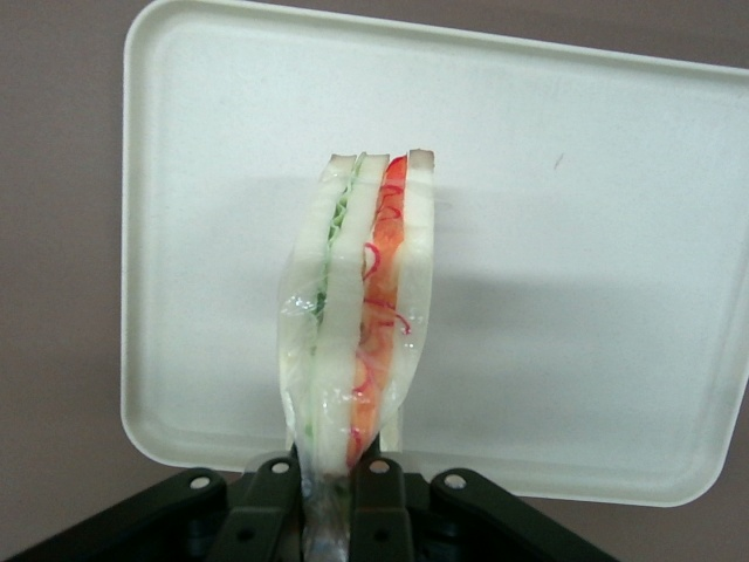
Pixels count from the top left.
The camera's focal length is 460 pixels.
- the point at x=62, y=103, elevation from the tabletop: 0.000 m.
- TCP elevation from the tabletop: 0.117 m.
